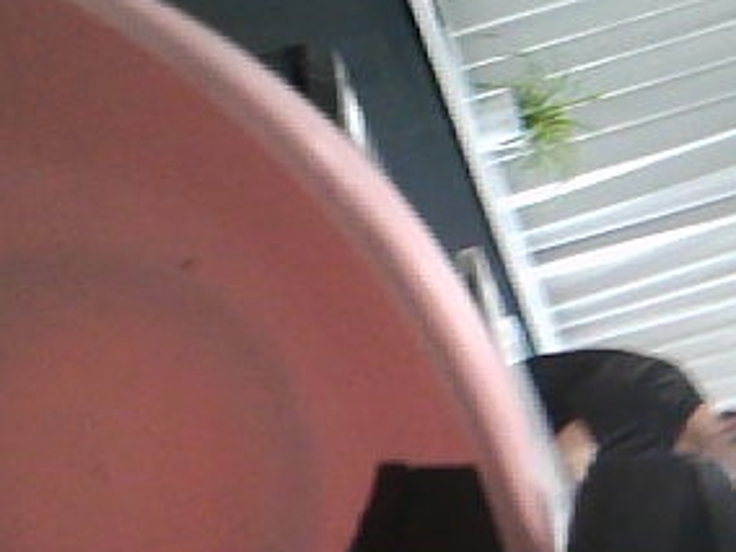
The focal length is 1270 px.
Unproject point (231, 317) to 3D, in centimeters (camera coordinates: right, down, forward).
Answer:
(-1.6, 0.5, 15.2)

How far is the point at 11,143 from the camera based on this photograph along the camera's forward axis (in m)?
0.145

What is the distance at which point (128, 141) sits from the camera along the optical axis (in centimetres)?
13.9

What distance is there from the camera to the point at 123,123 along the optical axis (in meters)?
0.137

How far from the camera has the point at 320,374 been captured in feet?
0.485

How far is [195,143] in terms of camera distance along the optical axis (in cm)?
13.5

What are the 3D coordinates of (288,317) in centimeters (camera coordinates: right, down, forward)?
(-0.9, 0.5, 14.7)

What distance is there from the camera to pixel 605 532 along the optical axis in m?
0.100

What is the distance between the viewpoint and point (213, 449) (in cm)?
15.8

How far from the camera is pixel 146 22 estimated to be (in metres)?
0.108

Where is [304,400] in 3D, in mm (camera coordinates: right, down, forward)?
(-7, 14, 151)

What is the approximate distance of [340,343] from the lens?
5.59 inches
